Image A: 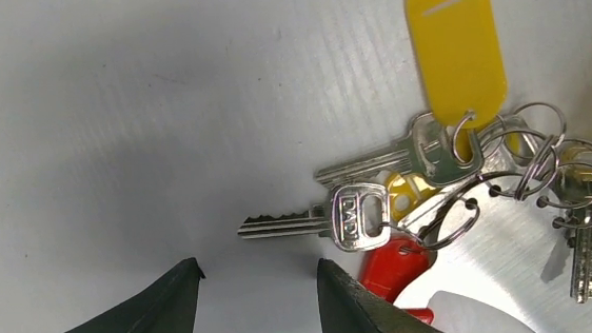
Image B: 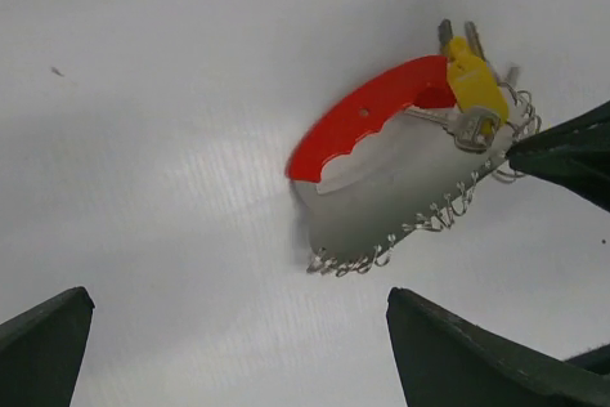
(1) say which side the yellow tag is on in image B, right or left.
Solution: right
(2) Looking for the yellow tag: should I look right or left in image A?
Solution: right
